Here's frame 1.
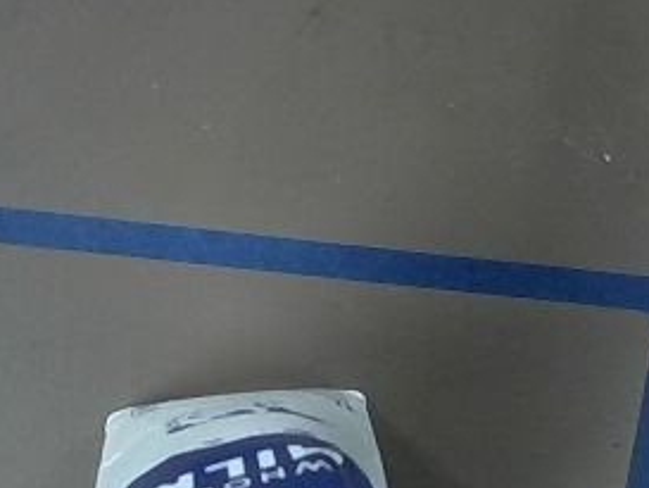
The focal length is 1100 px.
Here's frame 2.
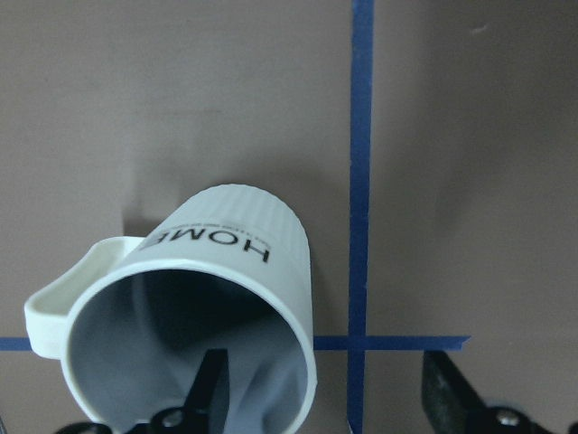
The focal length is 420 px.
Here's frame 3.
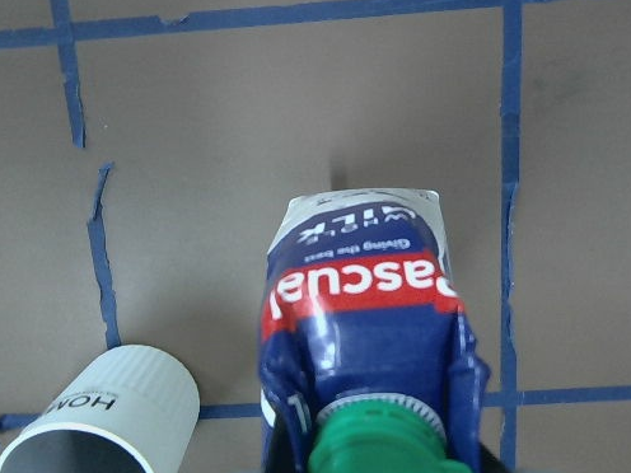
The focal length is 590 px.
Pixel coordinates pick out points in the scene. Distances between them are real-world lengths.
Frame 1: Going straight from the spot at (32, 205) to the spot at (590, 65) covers 156 millimetres.
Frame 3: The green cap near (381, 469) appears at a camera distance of 127 millimetres.
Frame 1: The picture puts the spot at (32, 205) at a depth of 300 millimetres.
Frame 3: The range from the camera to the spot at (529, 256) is 342 millimetres.
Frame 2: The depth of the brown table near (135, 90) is 213 millimetres.
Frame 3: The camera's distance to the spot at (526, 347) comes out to 356 millimetres.
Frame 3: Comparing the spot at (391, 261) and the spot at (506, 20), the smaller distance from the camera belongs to the spot at (391, 261).
